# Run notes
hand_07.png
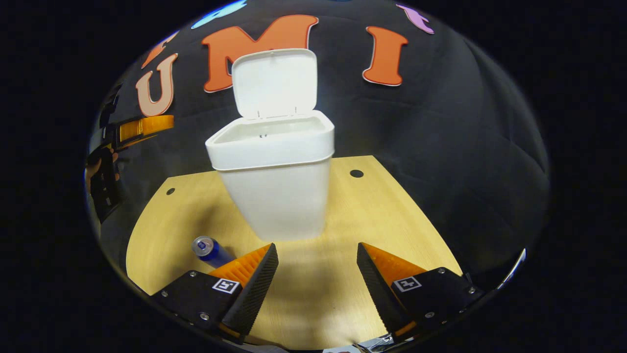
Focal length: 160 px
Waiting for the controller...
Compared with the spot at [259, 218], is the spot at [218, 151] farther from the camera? nope
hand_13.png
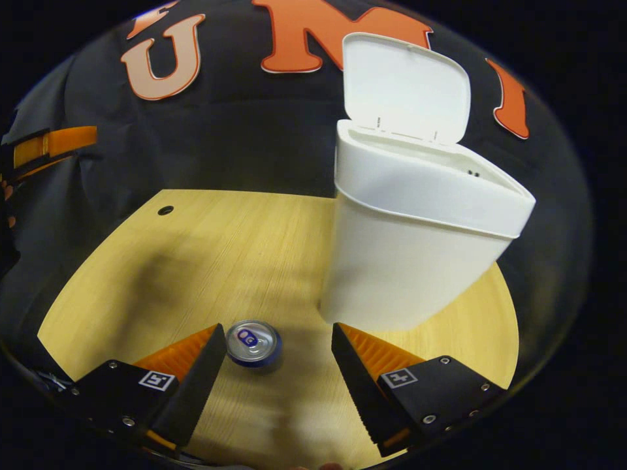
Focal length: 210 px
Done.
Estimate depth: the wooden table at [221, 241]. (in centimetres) approx. 41.8 centimetres
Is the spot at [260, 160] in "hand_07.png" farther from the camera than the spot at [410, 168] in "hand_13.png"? yep
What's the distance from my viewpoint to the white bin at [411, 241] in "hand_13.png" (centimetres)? approx. 15.0 centimetres
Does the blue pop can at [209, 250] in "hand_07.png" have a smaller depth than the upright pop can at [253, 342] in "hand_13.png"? nope
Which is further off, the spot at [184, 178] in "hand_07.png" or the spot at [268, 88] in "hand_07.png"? the spot at [184, 178] in "hand_07.png"
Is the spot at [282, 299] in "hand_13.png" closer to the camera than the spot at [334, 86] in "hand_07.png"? yep
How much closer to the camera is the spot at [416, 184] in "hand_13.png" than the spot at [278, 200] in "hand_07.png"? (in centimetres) 13.1 centimetres
